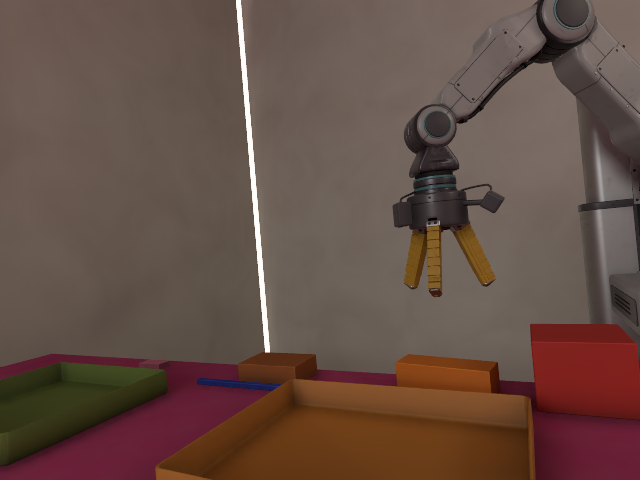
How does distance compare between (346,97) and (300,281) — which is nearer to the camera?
(346,97)

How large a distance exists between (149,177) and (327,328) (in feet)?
4.038

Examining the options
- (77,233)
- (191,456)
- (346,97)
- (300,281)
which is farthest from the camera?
(300,281)

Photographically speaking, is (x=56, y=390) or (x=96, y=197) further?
(x=96, y=197)

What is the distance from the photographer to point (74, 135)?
1537 mm

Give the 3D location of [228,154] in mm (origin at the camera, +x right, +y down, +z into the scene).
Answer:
(-512, -479, 2344)

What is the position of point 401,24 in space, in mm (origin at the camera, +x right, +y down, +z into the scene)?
(418, -1105, 2146)

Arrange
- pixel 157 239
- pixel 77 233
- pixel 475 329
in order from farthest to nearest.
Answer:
pixel 475 329, pixel 157 239, pixel 77 233

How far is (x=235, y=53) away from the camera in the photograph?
2.485 m

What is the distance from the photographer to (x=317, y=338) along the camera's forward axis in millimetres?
2402

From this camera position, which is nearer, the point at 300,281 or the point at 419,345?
the point at 419,345

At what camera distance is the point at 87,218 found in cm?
155.5

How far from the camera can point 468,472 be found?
404 millimetres

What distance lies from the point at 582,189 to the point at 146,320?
1.948 meters

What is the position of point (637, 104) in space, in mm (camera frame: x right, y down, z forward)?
(485, -207, 639)

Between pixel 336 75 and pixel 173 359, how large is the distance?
1.682 metres

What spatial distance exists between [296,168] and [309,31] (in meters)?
0.774

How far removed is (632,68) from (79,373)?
1.113 metres

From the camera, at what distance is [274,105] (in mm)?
2492

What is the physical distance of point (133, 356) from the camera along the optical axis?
1683 mm

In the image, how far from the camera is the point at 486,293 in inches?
78.64

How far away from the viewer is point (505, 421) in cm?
49.3

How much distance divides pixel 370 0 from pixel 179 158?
4.276 feet
